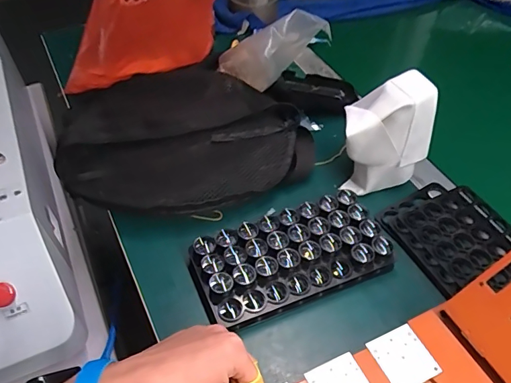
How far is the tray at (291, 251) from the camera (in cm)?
43.9
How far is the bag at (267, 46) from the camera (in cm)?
57.1
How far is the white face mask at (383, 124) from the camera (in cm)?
48.6
